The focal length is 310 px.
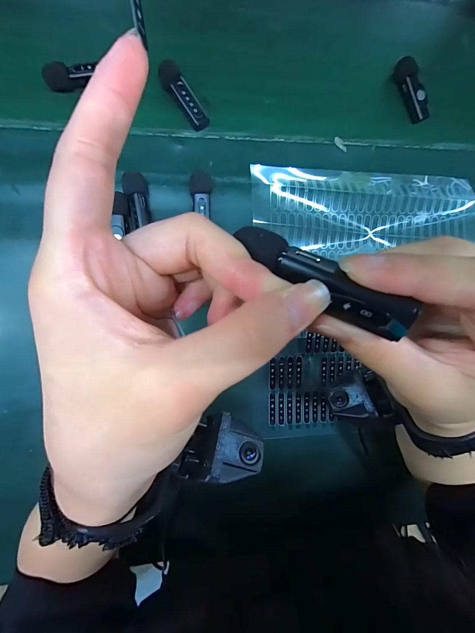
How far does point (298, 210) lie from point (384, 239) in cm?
9.7

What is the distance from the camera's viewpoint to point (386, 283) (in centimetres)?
8.8

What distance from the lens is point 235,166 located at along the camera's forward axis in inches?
11.76

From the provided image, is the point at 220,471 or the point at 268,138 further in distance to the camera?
the point at 268,138

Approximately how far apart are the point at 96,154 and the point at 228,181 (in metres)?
0.23

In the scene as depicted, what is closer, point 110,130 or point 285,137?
point 110,130

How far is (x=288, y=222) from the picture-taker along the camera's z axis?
0.978 ft

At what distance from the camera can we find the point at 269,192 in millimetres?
291

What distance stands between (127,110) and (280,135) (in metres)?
0.27

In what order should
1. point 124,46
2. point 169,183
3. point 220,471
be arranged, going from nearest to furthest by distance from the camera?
point 124,46
point 220,471
point 169,183

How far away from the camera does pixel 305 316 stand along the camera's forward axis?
0.09 meters

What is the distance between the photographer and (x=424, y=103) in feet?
1.06

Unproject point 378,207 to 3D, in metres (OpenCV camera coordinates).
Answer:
(0.141, -0.110, 0.309)

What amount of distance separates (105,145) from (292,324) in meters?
0.07

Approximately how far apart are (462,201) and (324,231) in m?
0.15

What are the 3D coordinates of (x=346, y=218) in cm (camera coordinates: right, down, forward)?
(10.9, -9.8, 30.8)

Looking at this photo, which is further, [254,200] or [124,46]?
[254,200]

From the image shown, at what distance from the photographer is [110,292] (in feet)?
0.29

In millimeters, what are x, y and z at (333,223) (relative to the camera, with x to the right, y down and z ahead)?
(96, -93, 307)

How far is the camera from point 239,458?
0.15m

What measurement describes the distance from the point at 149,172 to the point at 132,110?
0.21 metres

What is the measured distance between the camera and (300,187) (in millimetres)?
295

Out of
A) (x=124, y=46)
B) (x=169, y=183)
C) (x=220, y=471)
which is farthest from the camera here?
(x=169, y=183)
